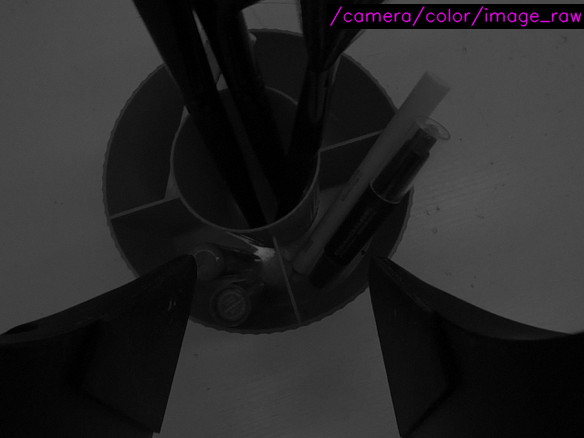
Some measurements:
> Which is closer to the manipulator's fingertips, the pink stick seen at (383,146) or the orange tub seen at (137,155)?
pink stick
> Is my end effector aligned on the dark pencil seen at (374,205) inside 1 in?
nope
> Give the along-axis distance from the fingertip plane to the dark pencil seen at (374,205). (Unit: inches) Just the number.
1.0
